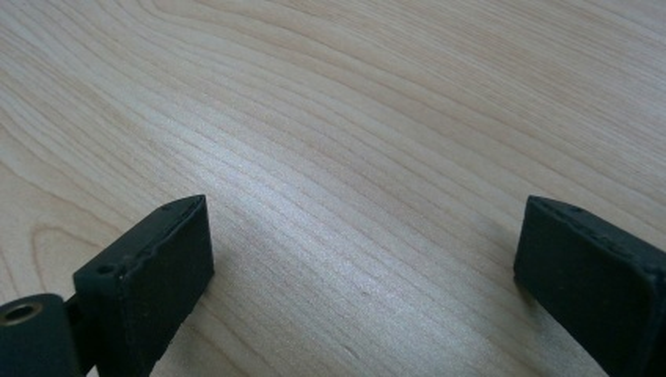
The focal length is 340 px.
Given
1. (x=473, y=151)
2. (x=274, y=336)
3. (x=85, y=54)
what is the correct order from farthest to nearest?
(x=85, y=54)
(x=473, y=151)
(x=274, y=336)

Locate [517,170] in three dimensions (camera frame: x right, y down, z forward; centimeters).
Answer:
(6.2, -0.6, 11.4)

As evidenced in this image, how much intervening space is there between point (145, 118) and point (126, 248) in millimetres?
80

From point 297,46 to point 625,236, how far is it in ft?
0.409

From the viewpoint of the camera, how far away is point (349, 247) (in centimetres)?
10.2

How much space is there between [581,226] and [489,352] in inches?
1.69

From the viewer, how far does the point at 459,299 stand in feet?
0.313

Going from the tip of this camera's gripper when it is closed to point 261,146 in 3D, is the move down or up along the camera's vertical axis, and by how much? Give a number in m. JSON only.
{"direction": "up", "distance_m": 0.021}

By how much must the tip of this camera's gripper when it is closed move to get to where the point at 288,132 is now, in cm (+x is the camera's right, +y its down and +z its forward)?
(-2.4, -2.6, 0.9)

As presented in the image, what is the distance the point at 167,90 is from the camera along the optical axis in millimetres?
132

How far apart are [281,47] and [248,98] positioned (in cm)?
2.9

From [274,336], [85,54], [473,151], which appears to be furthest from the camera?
[85,54]

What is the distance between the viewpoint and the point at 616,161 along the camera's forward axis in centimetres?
11.5

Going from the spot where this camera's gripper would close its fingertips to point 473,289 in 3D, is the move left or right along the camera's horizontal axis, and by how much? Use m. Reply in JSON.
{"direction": "right", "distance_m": 0.031}

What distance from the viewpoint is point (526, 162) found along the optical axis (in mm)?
115

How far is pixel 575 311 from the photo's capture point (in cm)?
6.7

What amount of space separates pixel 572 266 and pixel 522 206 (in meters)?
0.044

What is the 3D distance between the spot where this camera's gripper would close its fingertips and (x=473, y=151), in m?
0.044

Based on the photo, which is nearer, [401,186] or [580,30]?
[401,186]

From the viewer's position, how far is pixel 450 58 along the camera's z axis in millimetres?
138

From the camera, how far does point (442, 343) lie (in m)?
0.090

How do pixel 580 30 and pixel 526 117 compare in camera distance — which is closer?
pixel 526 117

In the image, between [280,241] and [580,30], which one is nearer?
[280,241]

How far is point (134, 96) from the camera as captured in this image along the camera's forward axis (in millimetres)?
130

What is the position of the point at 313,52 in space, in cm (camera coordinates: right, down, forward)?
(-0.8, -5.6, 14.0)

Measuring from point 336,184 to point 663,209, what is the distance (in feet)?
0.340

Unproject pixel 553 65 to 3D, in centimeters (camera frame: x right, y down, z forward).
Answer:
(8.9, -4.9, 13.5)
